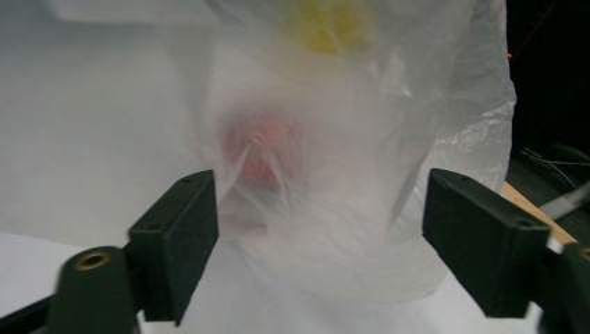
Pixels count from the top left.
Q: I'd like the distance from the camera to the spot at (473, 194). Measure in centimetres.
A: Maybe 8.5 cm.
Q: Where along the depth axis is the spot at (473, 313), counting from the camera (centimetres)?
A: It's about 21.9 cm away.
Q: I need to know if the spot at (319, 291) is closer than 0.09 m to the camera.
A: no
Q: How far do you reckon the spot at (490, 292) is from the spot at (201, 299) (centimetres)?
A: ~16.8 cm
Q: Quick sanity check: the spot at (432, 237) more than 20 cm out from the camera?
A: no
